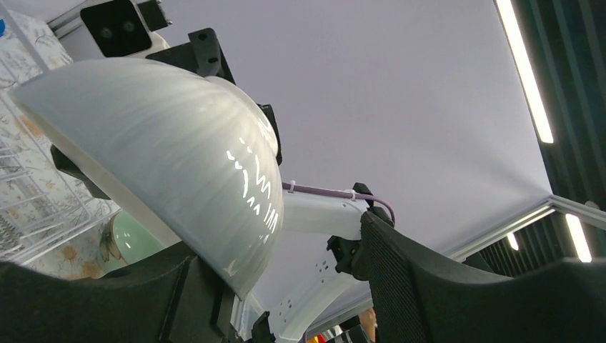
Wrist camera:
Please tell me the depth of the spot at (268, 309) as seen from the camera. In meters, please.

About 0.942 meters.

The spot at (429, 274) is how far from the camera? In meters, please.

About 0.071 meters.

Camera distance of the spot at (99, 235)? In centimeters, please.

About 48.2 centimeters.

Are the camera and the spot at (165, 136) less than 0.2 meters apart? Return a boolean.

True

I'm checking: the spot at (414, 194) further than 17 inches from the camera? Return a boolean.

True

